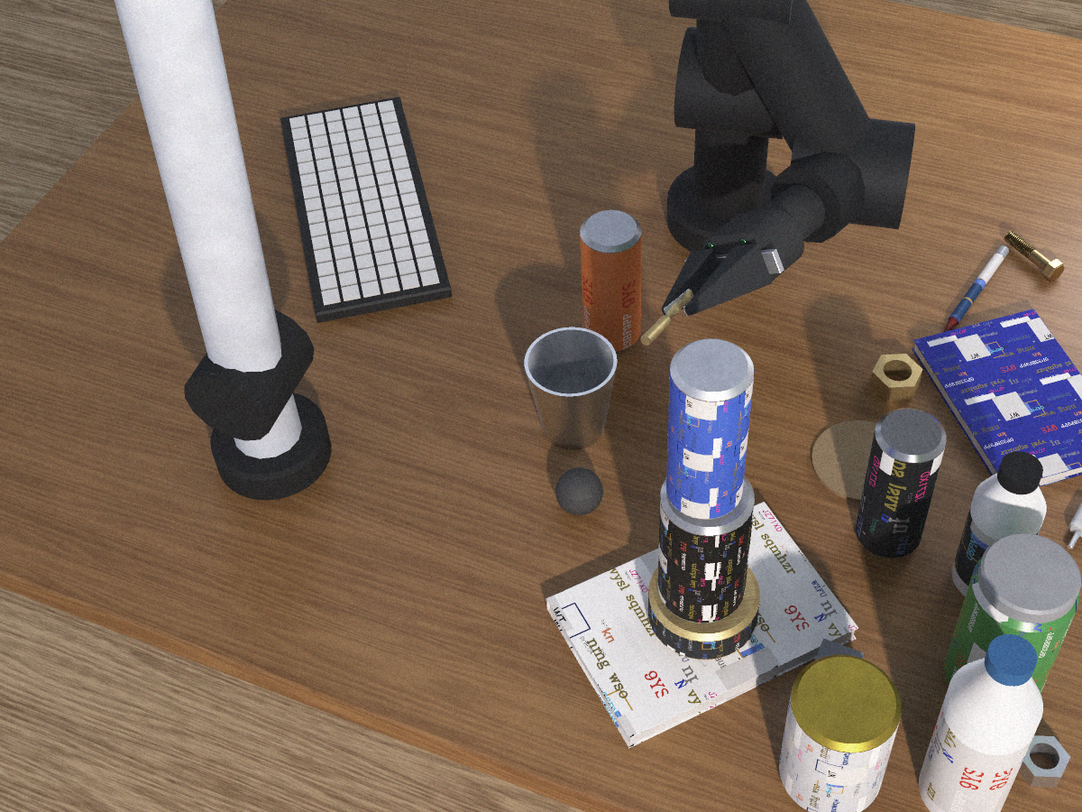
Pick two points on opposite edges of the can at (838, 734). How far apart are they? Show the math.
True size ≈ 7.1 cm
Endpoints: (786, 726), (892, 744)
Size in the image = √((892 - 786)² + (744 - 726)²) = 108 px
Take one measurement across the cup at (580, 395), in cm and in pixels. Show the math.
True size ≈ 10.2 cm
Endpoints: (560, 328), (594, 442)
Size in the image = √((594 - 560)² + (442 - 328)²) = 119 px
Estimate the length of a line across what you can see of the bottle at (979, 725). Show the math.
True size ≈ 5.9 cm
Endpoints: (939, 712), (1029, 742)
Size in the image = √((1029 - 939)² + (742 - 712)²) = 95 px
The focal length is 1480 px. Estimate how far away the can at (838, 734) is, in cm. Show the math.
Depth = focal length · true size / size in the image = 1480 · 7.1 / 108 = 97.3 cm
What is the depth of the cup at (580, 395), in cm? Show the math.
Depth = focal length · true size / size in the image = 1480 · 10.2 / 119 = 126.9 cm
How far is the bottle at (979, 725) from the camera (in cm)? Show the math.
Depth = focal length · true size / size in the image = 1480 · 5.9 / 95 = 91.9 cm
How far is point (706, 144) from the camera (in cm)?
136.3
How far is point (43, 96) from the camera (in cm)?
287.8
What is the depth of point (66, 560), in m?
1.24
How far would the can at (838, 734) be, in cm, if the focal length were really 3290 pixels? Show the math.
Depth = focal length · true size / size in the image = 3290 · 7.1 / 108 = 216.3 cm
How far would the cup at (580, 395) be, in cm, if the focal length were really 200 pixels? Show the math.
Depth = focal length · true size / size in the image = 200 · 10.2 / 119 = 17.1 cm
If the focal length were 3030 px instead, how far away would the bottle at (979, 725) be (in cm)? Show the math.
Depth = focal length · true size / size in the image = 3030 · 5.9 / 95 = 188.2 cm
